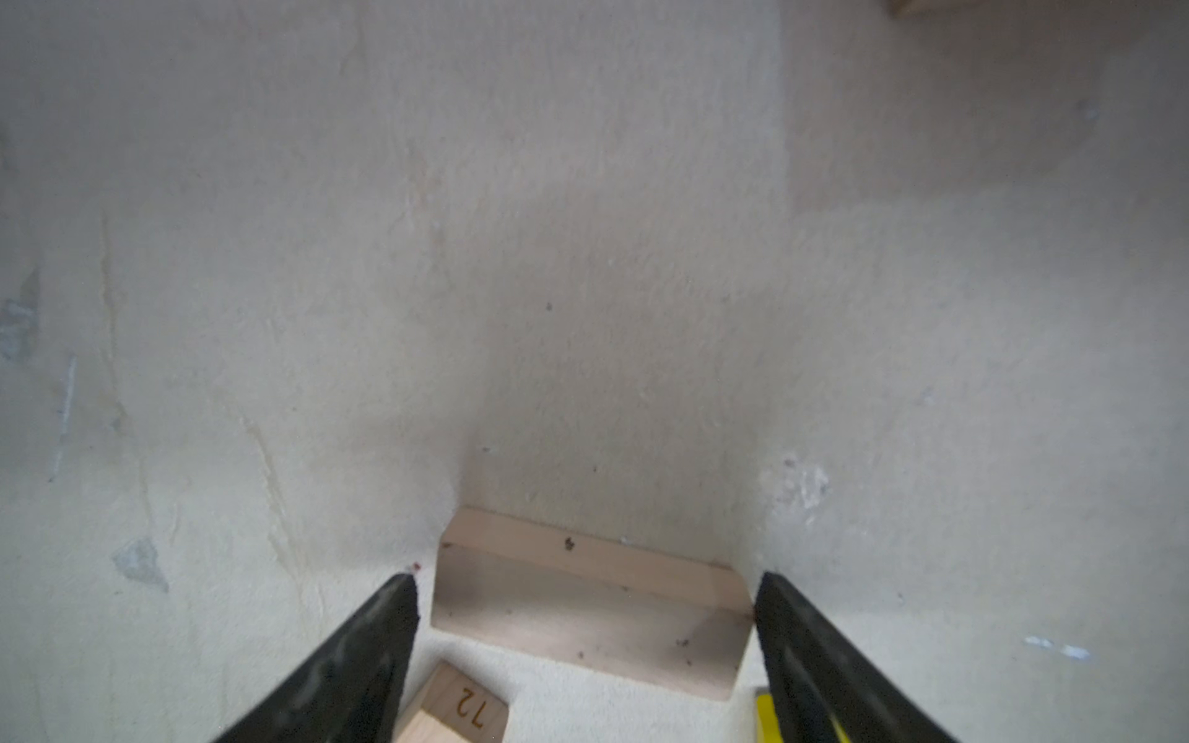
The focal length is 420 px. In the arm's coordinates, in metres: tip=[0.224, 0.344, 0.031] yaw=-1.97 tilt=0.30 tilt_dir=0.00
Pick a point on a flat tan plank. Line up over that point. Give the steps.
Flat tan plank: at (579, 624)
Where the gripper would land: (585, 595)
Offset right in the image: about -0.001 m
Offset up in the image: about -0.008 m
Image right, in the arm's axes = (cos(yaw), sin(yaw)) = (cos(-1.97), sin(-1.97)) = (-0.389, -0.921)
Image up, in the arm's axes = (-sin(yaw), cos(yaw)) = (0.921, -0.389)
Move = offset right * image right + offset up * image up = -0.001 * (-0.389, -0.921) + (-0.008) * (0.921, -0.389) = (-0.007, 0.004) m
Target = tip + move = (0.224, 0.344) + (-0.007, 0.004) = (0.217, 0.348) m
Distance to move = sqrt((-0.007)^2 + 0.004^2) = 0.008 m
Lined up before the move (within 0.02 m)? 0.008 < 0.02, so yes
